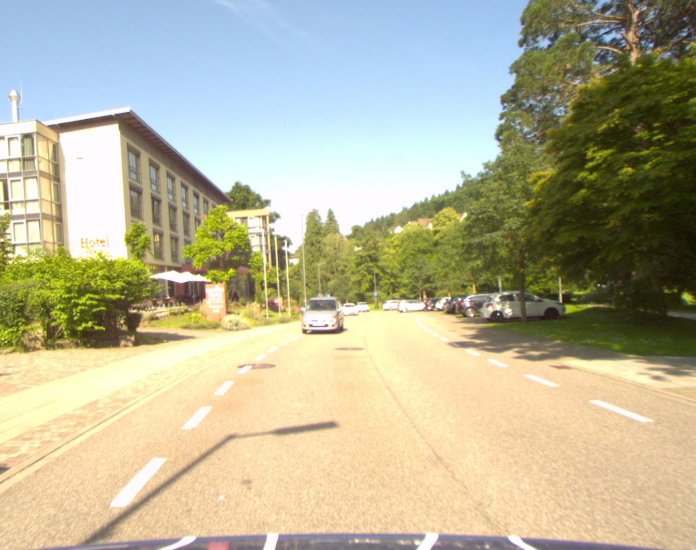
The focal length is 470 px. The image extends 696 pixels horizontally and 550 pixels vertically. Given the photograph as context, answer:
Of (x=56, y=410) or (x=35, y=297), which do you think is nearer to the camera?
(x=56, y=410)

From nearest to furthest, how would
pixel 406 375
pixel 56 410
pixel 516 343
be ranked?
pixel 56 410, pixel 406 375, pixel 516 343

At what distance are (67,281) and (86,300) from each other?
0.74 metres

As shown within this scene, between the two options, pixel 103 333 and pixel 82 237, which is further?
pixel 82 237

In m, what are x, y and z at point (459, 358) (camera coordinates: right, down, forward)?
(2.68, 2.13, 12.44)

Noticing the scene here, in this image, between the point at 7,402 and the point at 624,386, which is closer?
the point at 7,402

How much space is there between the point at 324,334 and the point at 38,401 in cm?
1504

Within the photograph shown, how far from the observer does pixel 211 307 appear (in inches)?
1014

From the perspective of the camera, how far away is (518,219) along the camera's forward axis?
20853 millimetres

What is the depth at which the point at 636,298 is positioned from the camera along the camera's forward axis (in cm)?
2111

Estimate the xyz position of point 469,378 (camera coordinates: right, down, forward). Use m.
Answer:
(2.21, 1.99, 9.43)

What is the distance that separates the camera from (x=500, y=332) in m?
19.6

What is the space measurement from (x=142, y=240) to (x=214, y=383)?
800 inches

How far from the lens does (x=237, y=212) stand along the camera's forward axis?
71633mm

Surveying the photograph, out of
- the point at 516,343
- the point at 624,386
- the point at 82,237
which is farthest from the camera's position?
the point at 82,237

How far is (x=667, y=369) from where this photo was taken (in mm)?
9731

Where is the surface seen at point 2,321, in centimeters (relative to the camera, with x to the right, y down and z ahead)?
(-977, 129, 1182)

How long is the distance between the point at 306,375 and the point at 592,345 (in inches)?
334

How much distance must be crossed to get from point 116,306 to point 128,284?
1.38 metres

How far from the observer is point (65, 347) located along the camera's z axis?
1307 centimetres

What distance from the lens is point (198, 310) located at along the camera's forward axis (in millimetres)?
28945

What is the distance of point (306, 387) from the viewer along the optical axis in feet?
28.0

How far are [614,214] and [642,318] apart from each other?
342 inches
